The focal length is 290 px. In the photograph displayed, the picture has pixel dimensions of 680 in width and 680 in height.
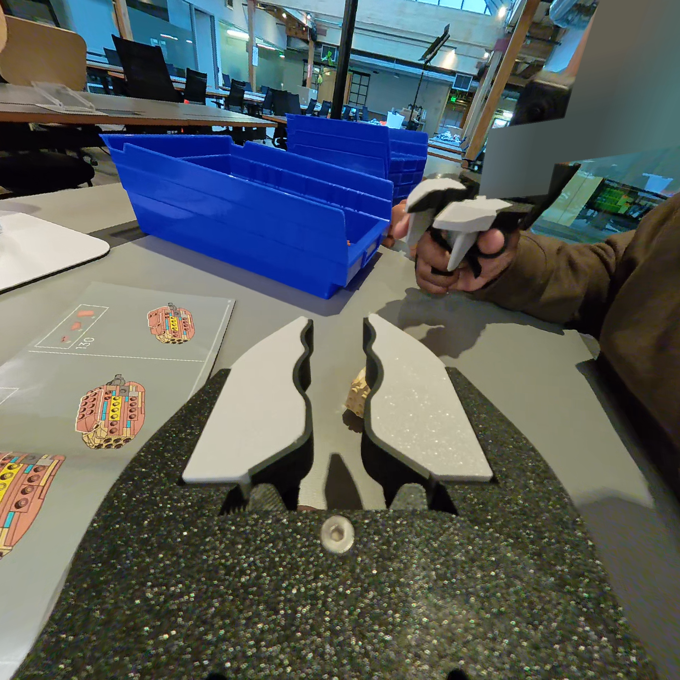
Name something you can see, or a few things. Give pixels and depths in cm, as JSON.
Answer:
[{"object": "blue bin", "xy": [257, 221], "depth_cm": 29.2}, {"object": "small tan lego assembly", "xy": [358, 394], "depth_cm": 19.3}, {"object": "open instruction booklet", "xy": [121, 368], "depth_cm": 20.1}]

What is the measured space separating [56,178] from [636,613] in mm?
2412

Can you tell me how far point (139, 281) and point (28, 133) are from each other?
5.945 ft

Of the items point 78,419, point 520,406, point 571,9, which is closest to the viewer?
point 78,419

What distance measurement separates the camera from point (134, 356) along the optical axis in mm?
213

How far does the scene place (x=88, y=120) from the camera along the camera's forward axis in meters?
1.305

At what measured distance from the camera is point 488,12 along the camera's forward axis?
16.253 ft

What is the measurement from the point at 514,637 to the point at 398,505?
0.023 meters

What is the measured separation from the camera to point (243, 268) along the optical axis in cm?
34.4

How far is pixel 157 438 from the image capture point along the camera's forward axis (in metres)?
0.071

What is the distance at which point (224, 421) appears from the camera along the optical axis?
7.5 centimetres

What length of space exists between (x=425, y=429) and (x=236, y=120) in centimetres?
287.4

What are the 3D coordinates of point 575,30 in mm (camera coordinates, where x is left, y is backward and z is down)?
(-3291, -3989, -4331)

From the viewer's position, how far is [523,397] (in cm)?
26.3

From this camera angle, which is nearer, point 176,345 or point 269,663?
point 269,663

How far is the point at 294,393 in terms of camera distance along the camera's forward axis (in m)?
0.084

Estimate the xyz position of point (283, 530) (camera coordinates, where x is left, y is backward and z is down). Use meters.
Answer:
(0.010, -0.050, 0.034)

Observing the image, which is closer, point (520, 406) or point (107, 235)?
point (520, 406)
